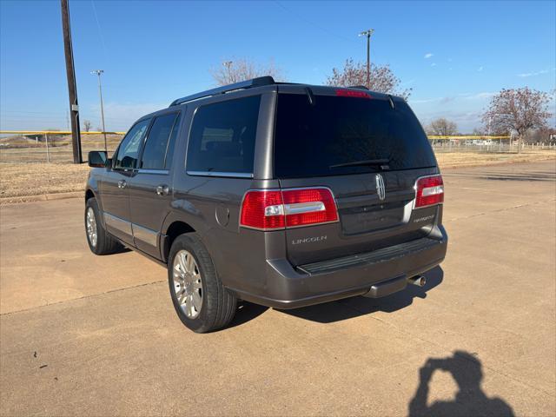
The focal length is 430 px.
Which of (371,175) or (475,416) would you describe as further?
(371,175)

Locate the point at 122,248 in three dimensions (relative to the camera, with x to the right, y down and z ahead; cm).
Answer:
(-225, 59, 629)

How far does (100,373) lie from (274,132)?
2.06 metres

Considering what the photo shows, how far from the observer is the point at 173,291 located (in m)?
3.82

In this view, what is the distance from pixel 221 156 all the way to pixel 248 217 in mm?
670

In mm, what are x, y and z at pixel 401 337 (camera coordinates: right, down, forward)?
(1004, 1046, 3514)

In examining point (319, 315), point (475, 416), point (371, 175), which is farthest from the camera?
point (319, 315)

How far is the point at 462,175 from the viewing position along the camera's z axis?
730 inches

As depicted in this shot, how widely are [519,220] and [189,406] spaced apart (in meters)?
7.59

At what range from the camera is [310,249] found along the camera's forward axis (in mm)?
2895

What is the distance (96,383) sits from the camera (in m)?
2.89

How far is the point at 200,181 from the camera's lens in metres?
3.39

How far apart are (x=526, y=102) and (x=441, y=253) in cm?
5365

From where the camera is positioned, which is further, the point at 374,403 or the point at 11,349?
the point at 11,349

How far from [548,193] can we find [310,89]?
11633 millimetres

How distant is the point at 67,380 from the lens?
2.94m

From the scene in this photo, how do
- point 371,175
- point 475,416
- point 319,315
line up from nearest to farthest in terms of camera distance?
point 475,416, point 371,175, point 319,315

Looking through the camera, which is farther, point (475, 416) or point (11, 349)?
point (11, 349)

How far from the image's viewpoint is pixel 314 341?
11.3ft

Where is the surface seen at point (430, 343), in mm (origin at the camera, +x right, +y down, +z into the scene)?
(1197, 1061, 3402)

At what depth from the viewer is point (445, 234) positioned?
150 inches

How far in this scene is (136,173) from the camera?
14.8 ft

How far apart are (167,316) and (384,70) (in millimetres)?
30657
